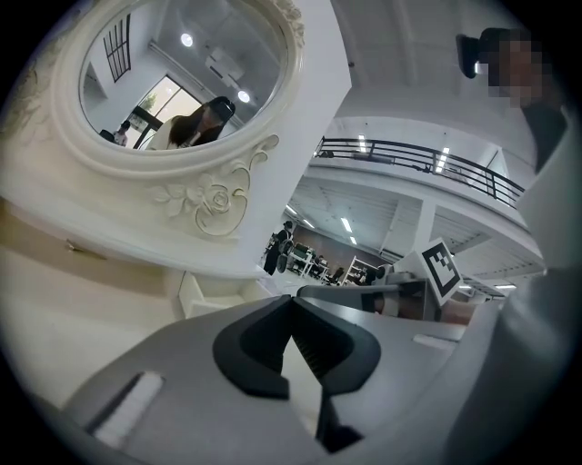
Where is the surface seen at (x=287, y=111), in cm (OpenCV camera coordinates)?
(-1.1, -38.7, 35.6)

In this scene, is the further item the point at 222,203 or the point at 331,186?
the point at 331,186

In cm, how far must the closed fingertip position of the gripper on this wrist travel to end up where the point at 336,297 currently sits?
4.1

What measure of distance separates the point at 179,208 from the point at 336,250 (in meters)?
5.300

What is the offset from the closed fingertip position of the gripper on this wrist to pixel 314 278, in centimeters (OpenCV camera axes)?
(83.1, 166.2, 469.8)

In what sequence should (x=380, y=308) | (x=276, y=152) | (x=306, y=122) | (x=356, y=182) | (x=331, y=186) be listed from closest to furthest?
(x=380, y=308), (x=276, y=152), (x=306, y=122), (x=356, y=182), (x=331, y=186)

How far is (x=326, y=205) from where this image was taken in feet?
13.797

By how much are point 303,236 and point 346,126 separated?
13.900 feet

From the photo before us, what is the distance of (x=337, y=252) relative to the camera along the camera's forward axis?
5.063 meters

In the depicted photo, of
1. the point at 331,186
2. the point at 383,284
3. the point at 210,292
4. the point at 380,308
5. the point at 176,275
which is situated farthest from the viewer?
the point at 331,186

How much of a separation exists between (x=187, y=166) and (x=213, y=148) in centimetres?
6.2

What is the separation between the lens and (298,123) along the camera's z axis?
1.362ft

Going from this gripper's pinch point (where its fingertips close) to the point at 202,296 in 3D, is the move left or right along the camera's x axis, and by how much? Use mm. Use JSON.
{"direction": "left", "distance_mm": 118}

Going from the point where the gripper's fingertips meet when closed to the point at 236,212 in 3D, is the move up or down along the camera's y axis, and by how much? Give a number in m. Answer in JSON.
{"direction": "up", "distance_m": 0.103}

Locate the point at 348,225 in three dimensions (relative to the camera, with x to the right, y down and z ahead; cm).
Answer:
(195.8, -19.9, 445.0)

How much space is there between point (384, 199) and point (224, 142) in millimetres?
3250

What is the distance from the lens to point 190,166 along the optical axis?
0.683 feet

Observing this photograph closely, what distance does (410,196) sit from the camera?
6.252ft

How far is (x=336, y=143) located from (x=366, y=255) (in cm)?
401.9

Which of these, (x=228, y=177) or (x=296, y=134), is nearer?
(x=228, y=177)

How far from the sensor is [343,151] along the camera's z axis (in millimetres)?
3009

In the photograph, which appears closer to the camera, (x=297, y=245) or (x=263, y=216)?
(x=263, y=216)

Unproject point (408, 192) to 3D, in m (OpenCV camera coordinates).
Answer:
(2.087, -0.687, 1.947)

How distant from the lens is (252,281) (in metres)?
0.279

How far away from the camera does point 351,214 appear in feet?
13.381

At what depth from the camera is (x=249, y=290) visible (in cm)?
27.8

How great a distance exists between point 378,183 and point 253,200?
2.696 meters
